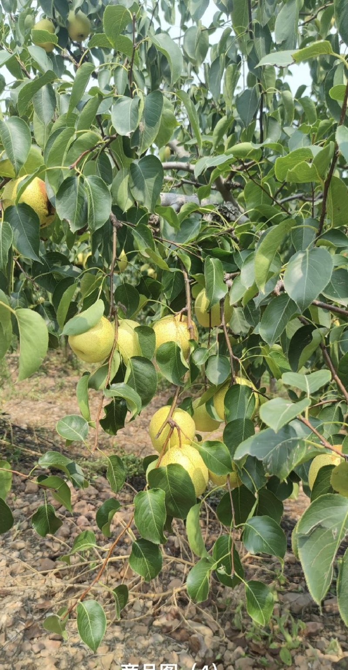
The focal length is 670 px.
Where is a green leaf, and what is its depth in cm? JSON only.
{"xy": [276, 450], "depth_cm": 78.7}
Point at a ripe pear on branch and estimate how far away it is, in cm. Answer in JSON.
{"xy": [94, 342], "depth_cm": 102.0}
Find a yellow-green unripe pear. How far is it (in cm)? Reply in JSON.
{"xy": [189, 465], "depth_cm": 101.8}
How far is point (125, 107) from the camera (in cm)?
97.5
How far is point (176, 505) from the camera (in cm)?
97.0
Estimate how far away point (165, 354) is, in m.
1.051
